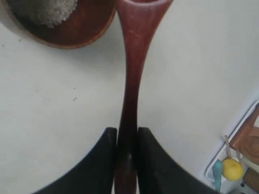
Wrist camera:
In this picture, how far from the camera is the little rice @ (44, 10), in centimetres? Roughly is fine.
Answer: It's roughly 16 cm from the lens.
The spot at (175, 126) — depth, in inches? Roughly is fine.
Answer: Approximately 15 in.
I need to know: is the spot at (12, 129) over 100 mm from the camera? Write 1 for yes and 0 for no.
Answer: 1
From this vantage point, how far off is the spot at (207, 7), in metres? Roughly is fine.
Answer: Maybe 0.30 m.
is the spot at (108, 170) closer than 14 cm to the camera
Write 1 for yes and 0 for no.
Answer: 1
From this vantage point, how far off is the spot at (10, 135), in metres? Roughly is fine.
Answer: 0.20 m, roughly.
